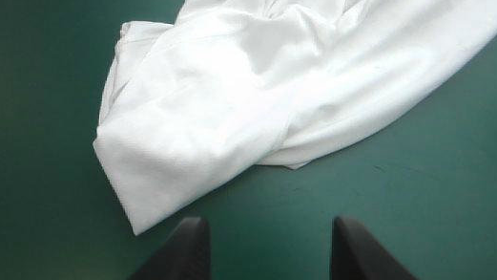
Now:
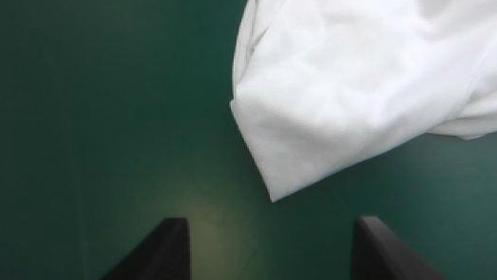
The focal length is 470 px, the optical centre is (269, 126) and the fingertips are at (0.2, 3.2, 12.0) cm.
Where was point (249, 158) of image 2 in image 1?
[112, 194]
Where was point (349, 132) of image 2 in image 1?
[197, 162]
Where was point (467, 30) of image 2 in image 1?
[287, 81]
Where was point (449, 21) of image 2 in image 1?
[274, 75]
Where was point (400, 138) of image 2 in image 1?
[239, 166]
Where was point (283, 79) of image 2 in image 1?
[140, 121]
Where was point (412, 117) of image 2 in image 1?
[247, 147]
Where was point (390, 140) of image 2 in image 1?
[232, 168]
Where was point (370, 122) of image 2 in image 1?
[214, 153]
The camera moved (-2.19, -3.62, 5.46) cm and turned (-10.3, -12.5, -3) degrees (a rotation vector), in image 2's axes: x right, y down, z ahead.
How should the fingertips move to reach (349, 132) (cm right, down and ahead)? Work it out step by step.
Same point in image 1: (197, 162)
Lens distortion: small
Without the rotation = (197, 162) rotated by (10.3, 12.5, 3) degrees = (301, 76)
Disparity in y = 76 − 132 = -56 px
Pixels from centre = 76 − 126 = -50 px
Depth = (focal length × move down − pixels from centre × move ahead) ÷ disparity = (470 × (-3.62) − (-50) × 5.46) ÷ (-56) = (-1701.4 − (-273)) ÷ (-56) = -1428.4 ÷ (-56) = 25.5 cm
Right of the camera = (x − centre x) × depth ÷ focal length = (349 − 269) × 25.5 ÷ 470 = 4.3 cm
Down from the camera = (y − centre y) × depth ÷ focal length = (132 − 126) × 25.5 ÷ 470 = 0.3 cm
Offset = (right, down, depth) − fingertips = (4.3, 0.3, 25.5) − (0.2, 3.2, 12.0) = (4.1, -2.9, 13.5) cm
Is that point where the fingertips would close? no
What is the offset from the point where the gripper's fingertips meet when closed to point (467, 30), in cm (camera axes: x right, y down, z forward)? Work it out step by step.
Same point in image 1: (287, 81)
Lens distortion: small
Without the rotation = (287, 81) rotated by (10.3, 12.5, 3) degrees = (400, -6)
Disparity in x = 400 − 467 = -67 px
Pixels from centre = 400 − 269 = 131 px
Depth = (focal length × move right − pixels from centre × move ahead) ÷ disparity = (470 × (-2.19) − 131 × 5.46) ÷ (-67) = (-1029.3 − 715.26) ÷ (-67) = -1744.56 ÷ (-67) = 26.0 cm
Right of the camera = (x − centre x) × depth ÷ focal length = (467 − 269) × 26.0 ÷ 470 = 11.0 cm
Down from the camera = (y − centre y) × depth ÷ focal length = (30 − 126) × 26.0 ÷ 470 = -5.3 cm
Offset = (right, down, depth) − fingertips = (11.0, -5.3, 26.0) − (0.2, 3.2, 12.0) = (10.8, -8.5, 14.0) cm
Is that point where the fingertips would close? no
